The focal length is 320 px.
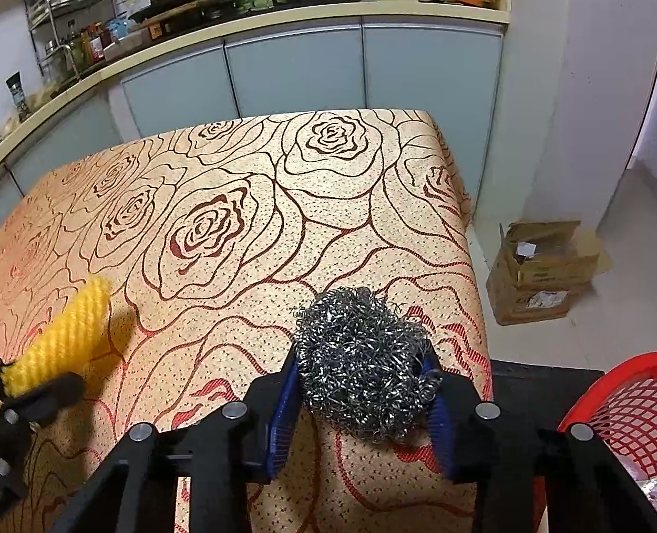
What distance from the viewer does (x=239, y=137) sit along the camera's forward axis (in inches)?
11.82

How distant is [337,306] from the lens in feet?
0.36

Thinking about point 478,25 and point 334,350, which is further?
point 478,25

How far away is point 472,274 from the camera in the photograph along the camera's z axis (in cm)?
15.8

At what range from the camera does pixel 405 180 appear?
8.54 inches

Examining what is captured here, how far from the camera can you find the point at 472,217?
1112 millimetres

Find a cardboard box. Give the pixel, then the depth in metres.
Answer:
(542, 273), 0.681 metres

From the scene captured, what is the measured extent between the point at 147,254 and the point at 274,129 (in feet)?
0.57

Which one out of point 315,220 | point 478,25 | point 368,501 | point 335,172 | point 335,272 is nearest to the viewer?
point 368,501

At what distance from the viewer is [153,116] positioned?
82.9 centimetres

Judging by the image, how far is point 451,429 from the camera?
0.07m

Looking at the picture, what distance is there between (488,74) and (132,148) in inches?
33.94

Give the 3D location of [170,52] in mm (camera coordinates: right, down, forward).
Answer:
(-460, -593, 678)

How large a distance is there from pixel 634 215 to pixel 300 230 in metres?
1.80

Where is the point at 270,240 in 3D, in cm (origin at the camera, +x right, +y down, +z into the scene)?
(-3.5, -1.6, 19.2)

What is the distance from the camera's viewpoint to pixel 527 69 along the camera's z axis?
553mm

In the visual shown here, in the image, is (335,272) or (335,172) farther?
(335,172)

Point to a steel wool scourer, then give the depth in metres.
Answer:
[361,357], 0.097 metres

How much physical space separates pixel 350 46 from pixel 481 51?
1.151 feet
